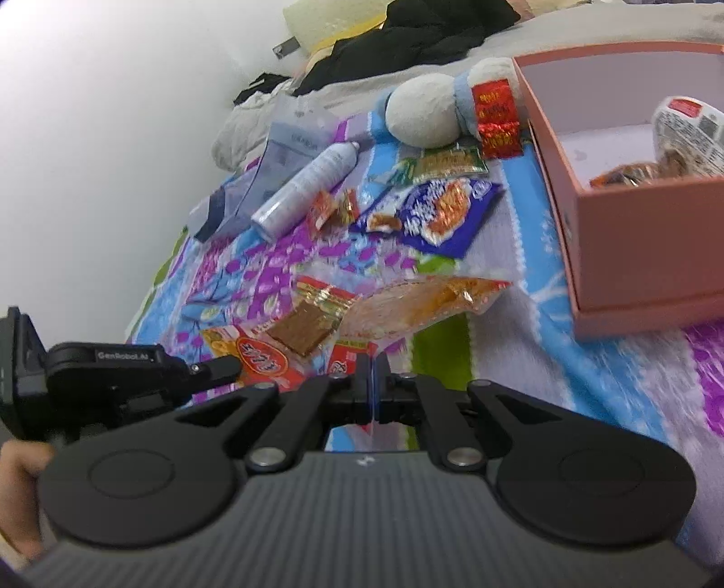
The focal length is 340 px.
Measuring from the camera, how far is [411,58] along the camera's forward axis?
0.655 metres

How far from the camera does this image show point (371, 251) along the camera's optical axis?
0.378m

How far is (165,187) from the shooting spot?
1242mm

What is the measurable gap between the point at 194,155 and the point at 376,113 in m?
1.244

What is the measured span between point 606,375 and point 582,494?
157 mm

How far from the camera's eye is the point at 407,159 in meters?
0.480

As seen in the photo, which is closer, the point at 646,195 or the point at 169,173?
the point at 646,195

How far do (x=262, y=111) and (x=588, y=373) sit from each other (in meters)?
0.971

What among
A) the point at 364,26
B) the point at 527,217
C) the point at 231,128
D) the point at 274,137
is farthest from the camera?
the point at 364,26

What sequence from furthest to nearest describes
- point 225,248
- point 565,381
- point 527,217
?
point 225,248 > point 527,217 > point 565,381

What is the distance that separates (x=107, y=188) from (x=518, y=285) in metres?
1.379

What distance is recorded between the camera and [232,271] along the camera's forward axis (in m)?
0.461

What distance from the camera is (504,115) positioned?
0.354 metres

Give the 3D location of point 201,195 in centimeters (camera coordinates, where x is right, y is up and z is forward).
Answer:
(-78.9, 40.0, 143.1)

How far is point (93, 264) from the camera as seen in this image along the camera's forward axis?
90.4 centimetres

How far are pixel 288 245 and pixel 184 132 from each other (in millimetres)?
1367

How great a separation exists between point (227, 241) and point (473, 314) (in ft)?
1.534

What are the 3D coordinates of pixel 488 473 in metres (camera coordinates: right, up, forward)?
(0.023, -0.036, 0.053)

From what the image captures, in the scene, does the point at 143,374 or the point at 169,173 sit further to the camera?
the point at 169,173

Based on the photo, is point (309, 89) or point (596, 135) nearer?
point (596, 135)

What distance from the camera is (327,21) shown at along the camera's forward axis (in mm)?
1486

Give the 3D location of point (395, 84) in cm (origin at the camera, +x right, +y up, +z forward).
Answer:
(5.9, 41.3, 62.7)

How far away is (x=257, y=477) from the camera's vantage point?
50 mm
